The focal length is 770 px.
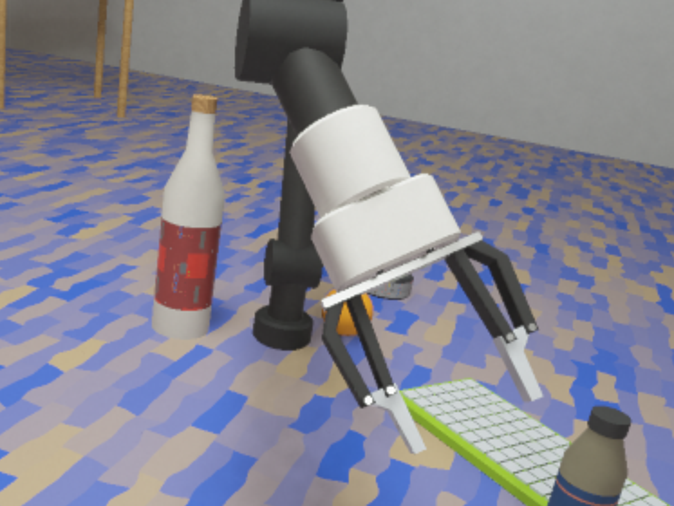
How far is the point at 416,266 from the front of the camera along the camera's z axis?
0.49 meters

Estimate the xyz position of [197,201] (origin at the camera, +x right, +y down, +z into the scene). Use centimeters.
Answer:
(-16.7, -6.2, 91.6)

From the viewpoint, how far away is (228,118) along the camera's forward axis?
9.191 feet

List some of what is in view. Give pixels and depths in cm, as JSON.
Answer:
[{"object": "keyboard", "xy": [535, 461], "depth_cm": 80.6}, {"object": "bottle", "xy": [190, 234], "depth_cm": 92.7}]

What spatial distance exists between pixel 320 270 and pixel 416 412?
218mm

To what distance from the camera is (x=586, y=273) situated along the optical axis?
158.0 cm

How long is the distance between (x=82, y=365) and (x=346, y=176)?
50.8 centimetres

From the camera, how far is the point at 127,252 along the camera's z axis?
124.9 cm

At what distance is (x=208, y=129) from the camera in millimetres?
917

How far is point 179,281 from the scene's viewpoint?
0.94m

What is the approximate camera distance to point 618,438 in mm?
629

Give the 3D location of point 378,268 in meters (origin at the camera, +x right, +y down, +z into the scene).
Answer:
(0.024, 0.009, 0.473)

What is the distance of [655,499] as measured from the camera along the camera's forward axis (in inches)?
30.67
